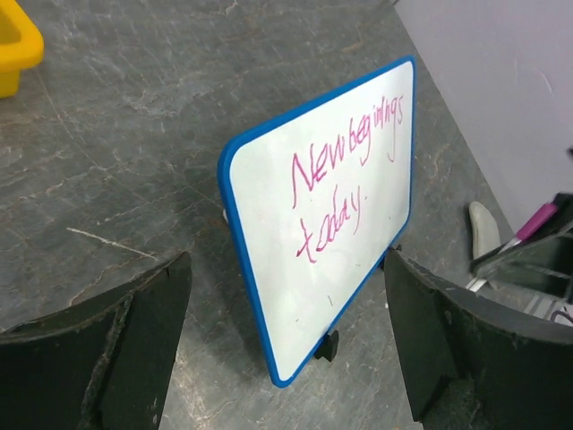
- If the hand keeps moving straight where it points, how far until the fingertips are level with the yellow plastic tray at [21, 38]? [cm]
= 15.8
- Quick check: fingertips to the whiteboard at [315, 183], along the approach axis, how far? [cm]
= 10.8
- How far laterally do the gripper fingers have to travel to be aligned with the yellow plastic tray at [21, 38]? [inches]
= left by 6.9
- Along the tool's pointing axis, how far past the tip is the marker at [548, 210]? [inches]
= 5.8
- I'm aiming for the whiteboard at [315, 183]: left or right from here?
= right
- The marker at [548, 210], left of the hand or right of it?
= right
